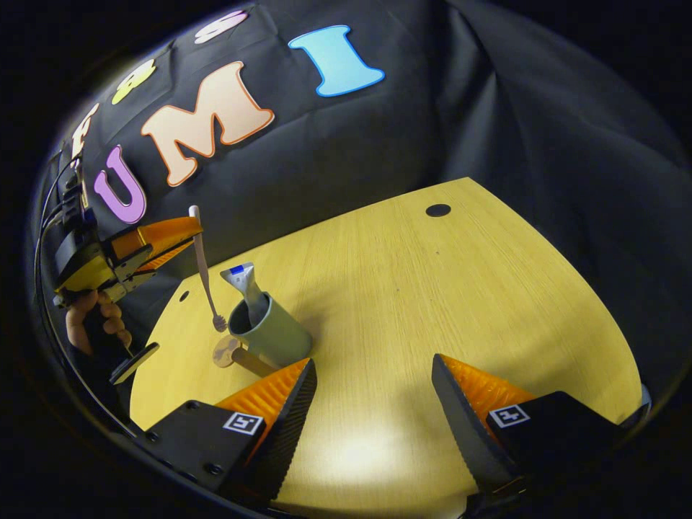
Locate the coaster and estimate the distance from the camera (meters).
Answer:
(226, 353), 0.354 meters

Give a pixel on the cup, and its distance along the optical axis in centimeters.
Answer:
(273, 333), 25.0 centimeters

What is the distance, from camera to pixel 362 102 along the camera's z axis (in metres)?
0.422

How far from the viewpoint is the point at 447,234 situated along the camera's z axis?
1.209 ft

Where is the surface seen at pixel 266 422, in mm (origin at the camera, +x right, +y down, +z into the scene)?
(-37, 79, 71)

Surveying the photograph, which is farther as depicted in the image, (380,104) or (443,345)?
(380,104)

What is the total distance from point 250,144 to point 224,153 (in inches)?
3.16

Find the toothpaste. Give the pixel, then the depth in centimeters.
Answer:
(244, 282), 25.2 centimeters

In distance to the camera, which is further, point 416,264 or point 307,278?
point 307,278

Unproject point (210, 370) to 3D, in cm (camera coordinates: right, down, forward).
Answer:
(-26.8, 23.4, 33.9)

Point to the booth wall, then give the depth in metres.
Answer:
(356,144), 0.495 metres

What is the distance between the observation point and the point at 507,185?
0.509 metres

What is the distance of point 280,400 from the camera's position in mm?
93

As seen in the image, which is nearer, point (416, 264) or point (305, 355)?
point (305, 355)

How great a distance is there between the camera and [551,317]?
0.175 m

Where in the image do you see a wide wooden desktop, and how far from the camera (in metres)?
(414, 288), 0.309 metres

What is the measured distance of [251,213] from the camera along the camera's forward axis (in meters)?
0.614

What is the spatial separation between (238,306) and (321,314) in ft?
0.414

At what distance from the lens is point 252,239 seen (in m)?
0.673

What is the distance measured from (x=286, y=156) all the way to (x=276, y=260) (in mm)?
295

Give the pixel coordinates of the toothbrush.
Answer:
(203, 267)

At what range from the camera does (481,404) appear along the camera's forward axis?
72mm

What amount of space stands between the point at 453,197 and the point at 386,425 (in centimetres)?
49.8
